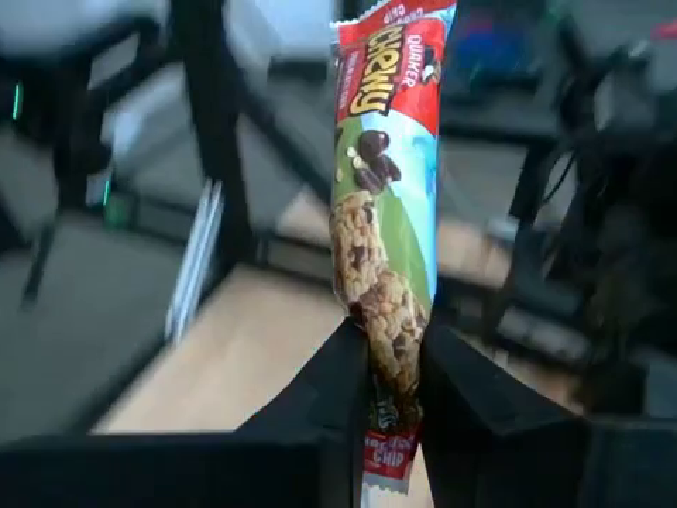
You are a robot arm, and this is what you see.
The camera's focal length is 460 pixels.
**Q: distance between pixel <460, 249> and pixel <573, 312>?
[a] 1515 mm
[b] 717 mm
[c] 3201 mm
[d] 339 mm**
d

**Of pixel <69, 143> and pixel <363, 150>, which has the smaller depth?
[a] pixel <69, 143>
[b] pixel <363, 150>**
b

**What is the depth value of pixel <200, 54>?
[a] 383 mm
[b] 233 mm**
a

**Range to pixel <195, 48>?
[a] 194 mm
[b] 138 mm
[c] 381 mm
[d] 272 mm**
c

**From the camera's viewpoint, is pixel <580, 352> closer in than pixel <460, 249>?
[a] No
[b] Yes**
b

